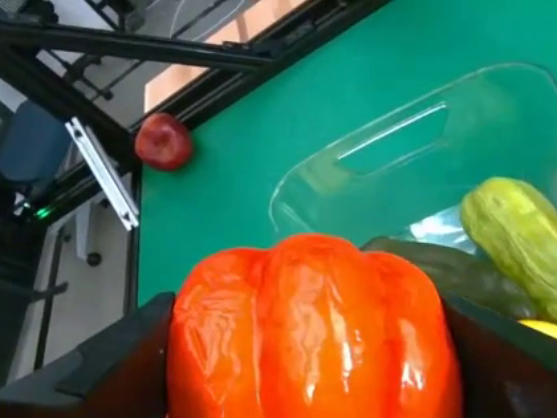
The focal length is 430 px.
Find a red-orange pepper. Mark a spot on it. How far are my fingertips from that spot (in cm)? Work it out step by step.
Where the fingertips would meet: pixel (316, 311), depth ≈ 10.9 cm
Red-orange pepper: pixel (314, 357), depth ≈ 7.8 cm
Ahead = object depth − fingertip depth = 7.8 − 10.9 = -3.1 cm
Right of the fingertips ≈ -0.3 cm
Down from the fingertips ≈ 0.3 cm
Straight-line distance = √(ahead² + right² + down²) = √((-3.1)² + (-0.3)² + 0.3²) = 3.1 cm
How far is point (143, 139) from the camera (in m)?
0.506
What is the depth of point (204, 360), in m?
0.084
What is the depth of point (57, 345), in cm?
197.8
